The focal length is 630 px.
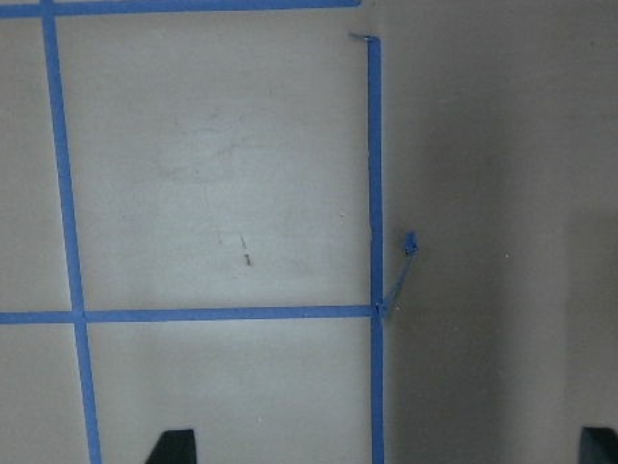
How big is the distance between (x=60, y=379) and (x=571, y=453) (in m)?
0.429

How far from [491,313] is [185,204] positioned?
256mm

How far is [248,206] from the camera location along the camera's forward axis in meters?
0.489

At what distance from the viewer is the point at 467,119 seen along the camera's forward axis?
46.4cm

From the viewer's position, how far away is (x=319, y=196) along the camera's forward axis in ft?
1.588

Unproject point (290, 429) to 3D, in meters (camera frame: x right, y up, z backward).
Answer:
(-0.015, -0.165, -0.529)

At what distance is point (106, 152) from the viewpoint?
487 mm

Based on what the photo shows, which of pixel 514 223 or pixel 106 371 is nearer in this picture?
pixel 514 223

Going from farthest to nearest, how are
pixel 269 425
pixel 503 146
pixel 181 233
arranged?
pixel 269 425 → pixel 181 233 → pixel 503 146

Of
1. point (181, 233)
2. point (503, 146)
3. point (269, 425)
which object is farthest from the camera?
point (269, 425)

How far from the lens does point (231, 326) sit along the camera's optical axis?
0.512 meters

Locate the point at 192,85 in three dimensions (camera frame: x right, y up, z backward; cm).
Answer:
(-8.7, 10.9, -47.1)

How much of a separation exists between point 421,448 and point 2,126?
1.379ft

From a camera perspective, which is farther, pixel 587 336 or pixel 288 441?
pixel 288 441

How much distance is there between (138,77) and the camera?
47.3cm

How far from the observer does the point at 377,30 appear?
454mm

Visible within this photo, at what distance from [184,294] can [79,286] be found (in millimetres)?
84

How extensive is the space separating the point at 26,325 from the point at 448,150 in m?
0.364

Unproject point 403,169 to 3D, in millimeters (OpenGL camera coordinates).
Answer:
(72, 48, -475)

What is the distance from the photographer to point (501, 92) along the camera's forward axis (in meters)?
0.458

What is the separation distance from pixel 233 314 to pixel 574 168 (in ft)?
0.950

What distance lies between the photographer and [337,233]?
19.28 inches

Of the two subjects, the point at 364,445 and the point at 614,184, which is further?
the point at 364,445
